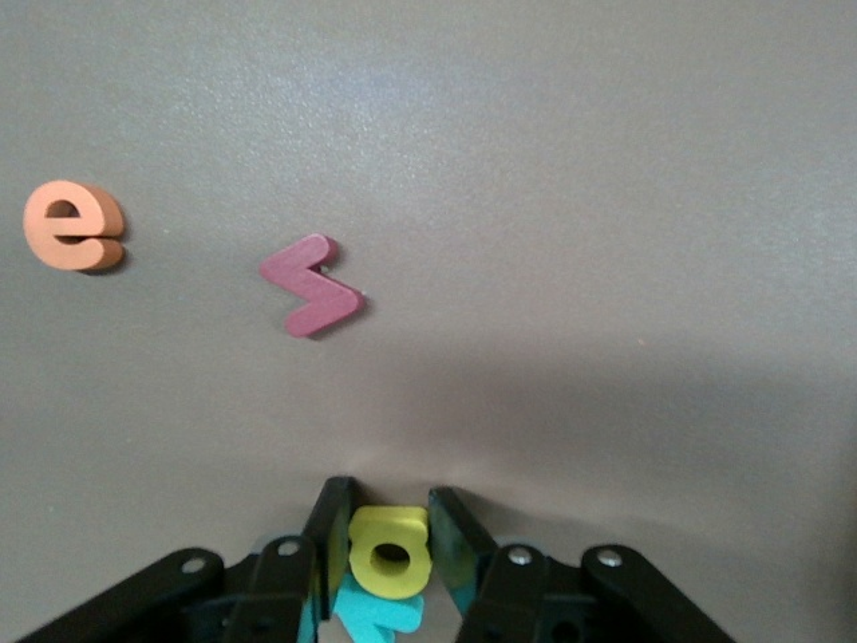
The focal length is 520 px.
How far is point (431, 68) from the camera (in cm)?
14.2
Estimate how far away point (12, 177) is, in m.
0.16
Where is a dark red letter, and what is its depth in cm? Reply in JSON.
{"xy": [311, 284], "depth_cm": 14.4}
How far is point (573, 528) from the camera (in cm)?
15.2
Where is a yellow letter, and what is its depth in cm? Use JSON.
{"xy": [388, 552], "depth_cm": 15.6}
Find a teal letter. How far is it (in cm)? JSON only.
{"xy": [378, 614], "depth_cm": 15.3}
